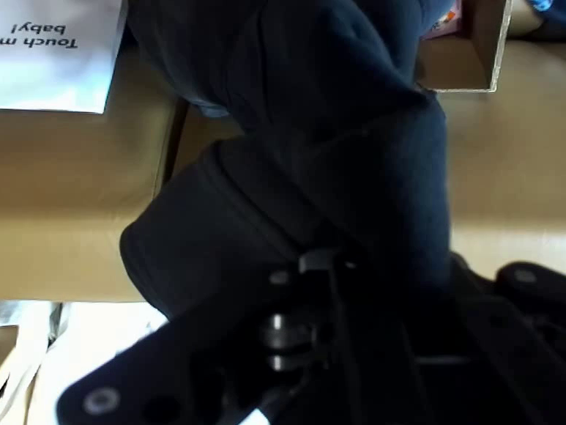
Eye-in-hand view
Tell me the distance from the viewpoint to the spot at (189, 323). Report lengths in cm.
10.5 cm.
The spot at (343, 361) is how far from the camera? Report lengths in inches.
3.5 in.
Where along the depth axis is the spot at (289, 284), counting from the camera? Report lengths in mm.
123 mm.
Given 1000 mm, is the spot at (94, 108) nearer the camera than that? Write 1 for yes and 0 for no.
1
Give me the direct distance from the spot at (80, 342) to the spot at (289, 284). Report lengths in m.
0.930 m.
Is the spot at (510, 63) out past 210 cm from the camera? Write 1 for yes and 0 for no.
0
